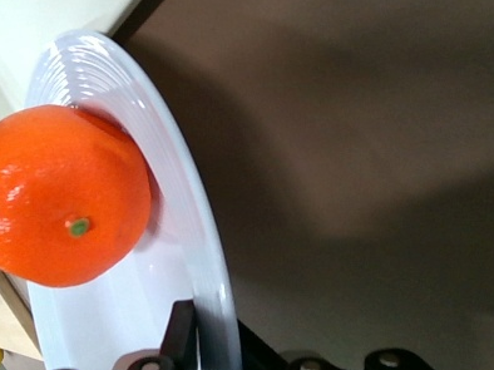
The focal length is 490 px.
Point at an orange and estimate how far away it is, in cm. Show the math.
Location: (57, 201)
Opposite edges: (21, 276), (96, 115)
Size in pixels = √((96 − 21)² + (276 − 115)²) = 178 px
Physical size ≈ 6.4 cm
Distance = focal length × physical size / size in pixels = 490 × 6.4 / 178 = 17.6 cm
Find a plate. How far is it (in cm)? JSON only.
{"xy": [95, 322], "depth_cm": 26.0}
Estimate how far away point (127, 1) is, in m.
0.18
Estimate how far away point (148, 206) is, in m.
0.19
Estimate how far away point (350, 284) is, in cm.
17.5
